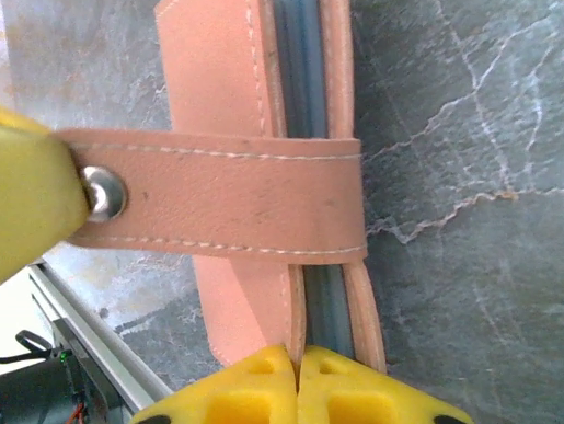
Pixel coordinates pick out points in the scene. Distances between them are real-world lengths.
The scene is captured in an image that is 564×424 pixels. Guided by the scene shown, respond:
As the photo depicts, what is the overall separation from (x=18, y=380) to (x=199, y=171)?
0.379 meters

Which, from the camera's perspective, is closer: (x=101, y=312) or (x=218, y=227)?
(x=218, y=227)

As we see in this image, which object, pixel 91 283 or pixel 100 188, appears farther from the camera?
pixel 91 283

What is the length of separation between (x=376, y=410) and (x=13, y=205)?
0.212ft

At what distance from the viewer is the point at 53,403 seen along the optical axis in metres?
0.359

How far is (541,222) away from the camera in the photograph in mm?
71

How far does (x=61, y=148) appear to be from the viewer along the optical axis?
0.228 ft

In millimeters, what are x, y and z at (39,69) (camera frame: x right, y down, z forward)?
(-219, -129, 393)

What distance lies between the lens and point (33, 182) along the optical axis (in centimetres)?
6.5

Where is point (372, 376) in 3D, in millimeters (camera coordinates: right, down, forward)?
(16, 29, 75)

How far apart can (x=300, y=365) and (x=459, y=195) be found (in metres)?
0.045

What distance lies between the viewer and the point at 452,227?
8.5 centimetres

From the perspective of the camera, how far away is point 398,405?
0.219 ft

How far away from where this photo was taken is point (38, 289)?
0.570m

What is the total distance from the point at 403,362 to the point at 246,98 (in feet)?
0.227

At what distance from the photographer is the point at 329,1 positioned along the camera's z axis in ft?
0.244

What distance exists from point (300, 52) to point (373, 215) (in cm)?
4.2

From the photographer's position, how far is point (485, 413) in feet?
0.276

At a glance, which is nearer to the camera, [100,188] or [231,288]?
[100,188]

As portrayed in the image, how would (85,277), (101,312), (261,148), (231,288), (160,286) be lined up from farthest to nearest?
1. (85,277)
2. (101,312)
3. (160,286)
4. (231,288)
5. (261,148)

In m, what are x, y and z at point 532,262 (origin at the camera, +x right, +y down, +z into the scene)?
(0.044, 0.009, 0.073)

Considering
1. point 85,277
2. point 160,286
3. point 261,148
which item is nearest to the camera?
point 261,148

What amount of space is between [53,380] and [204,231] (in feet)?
1.211
